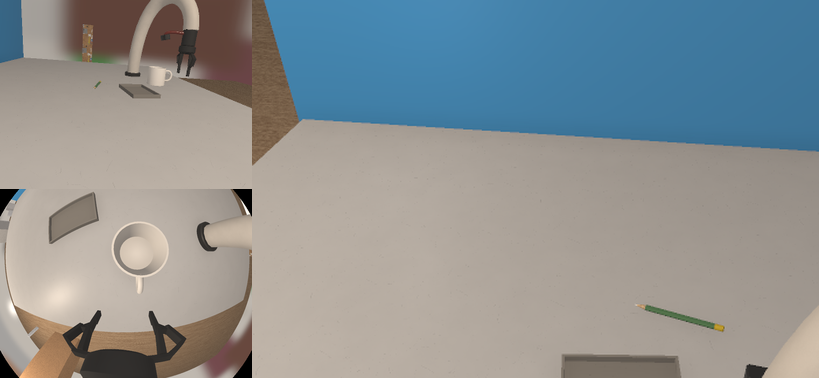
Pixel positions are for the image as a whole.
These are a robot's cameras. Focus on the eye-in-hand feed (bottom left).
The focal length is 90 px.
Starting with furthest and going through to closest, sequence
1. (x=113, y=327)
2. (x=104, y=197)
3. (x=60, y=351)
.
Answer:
(x=60, y=351)
(x=113, y=327)
(x=104, y=197)

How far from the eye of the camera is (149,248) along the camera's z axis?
18.2 centimetres

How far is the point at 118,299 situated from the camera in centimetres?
22.1

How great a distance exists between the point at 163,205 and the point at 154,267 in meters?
0.182

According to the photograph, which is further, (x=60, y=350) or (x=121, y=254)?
(x=60, y=350)

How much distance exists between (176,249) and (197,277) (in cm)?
10.4

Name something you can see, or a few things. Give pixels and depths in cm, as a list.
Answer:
- mug (139, 250): 18.4 cm
- tray (73, 217): 16.4 cm

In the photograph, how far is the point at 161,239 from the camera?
0.115 metres

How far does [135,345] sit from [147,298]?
49.78 inches

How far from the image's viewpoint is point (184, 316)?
22.9 cm

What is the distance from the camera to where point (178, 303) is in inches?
8.56

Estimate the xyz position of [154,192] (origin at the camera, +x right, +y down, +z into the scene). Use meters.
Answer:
(0.076, -0.248, 0.139)

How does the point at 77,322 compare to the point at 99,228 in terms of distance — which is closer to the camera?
the point at 99,228

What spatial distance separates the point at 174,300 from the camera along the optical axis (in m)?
0.215

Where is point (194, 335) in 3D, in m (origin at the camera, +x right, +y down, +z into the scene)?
(1.211, 0.923, 1.059)

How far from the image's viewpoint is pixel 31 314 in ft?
3.853

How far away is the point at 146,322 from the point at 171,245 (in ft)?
0.714

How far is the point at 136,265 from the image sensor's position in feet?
0.632
